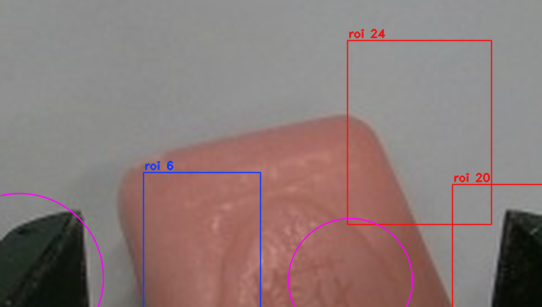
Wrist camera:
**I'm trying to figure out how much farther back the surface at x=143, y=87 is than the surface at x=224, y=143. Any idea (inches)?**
Around 1.3 in.

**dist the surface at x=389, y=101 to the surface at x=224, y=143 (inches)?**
Around 2.2 in.

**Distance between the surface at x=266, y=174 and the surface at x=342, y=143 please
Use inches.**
Around 0.7 in.

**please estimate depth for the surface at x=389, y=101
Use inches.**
Around 6.2 in.

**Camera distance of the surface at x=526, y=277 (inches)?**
Around 3.6 in.

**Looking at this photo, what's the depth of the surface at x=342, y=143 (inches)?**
Around 4.8 in.

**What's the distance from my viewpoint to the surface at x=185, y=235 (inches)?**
Around 4.2 in.

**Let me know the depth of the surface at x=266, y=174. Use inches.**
Around 4.5 in.

